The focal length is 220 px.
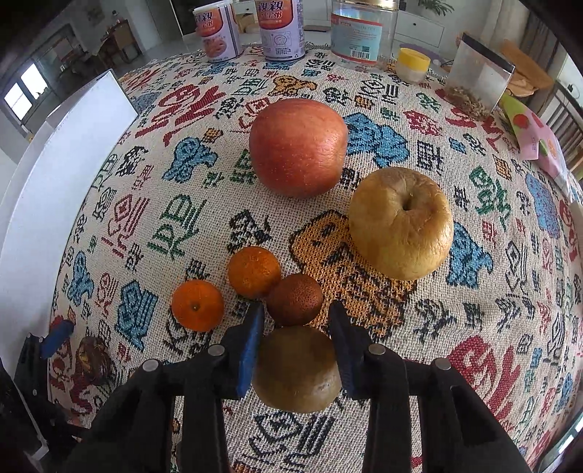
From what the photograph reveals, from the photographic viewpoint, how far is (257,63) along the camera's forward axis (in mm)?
245

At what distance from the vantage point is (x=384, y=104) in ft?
0.66

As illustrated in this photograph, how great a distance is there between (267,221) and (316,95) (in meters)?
0.17

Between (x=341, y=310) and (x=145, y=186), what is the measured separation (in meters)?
0.21

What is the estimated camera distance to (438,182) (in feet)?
0.54

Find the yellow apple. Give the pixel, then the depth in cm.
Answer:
(400, 224), 10.2 cm

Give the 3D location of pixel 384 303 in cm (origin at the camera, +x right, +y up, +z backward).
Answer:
(5.8, -3.4, -13.4)

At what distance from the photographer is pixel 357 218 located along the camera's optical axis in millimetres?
121

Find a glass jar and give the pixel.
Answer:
(359, 28)

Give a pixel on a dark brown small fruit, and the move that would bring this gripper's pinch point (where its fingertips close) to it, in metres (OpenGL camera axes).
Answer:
[294, 298], offset (-0.001, 0.011, 0.012)

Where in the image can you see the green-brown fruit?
[297, 369]

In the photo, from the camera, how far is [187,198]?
0.567 feet

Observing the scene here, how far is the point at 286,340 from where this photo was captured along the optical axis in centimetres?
10.2

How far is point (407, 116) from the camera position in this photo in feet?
0.64

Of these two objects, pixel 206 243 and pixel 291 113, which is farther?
pixel 206 243

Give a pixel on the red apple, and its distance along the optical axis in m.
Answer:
[298, 147], 0.113 m

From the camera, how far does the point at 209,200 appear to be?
170 mm

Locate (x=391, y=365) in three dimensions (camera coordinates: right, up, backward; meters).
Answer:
(0.034, -0.041, -0.066)

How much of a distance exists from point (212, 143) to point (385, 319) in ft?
0.70

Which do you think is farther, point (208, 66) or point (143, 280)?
point (208, 66)

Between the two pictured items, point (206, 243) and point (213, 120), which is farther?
point (213, 120)

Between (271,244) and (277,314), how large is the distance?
0.05 m
